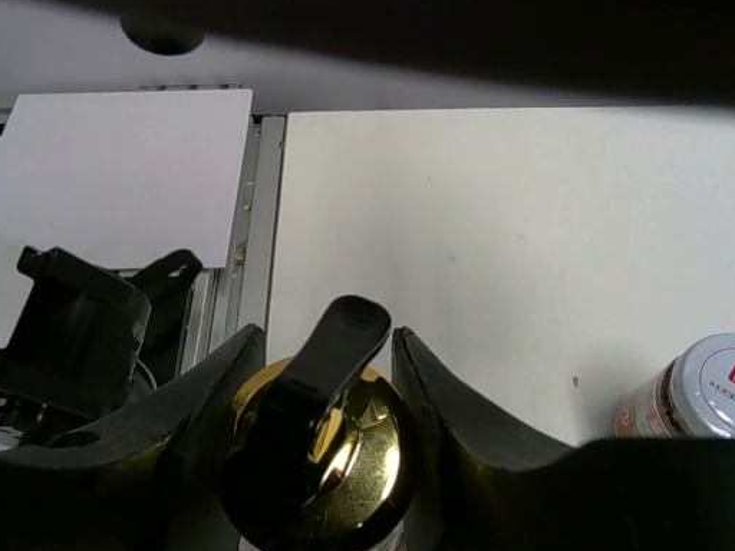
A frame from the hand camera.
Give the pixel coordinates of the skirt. Not visible
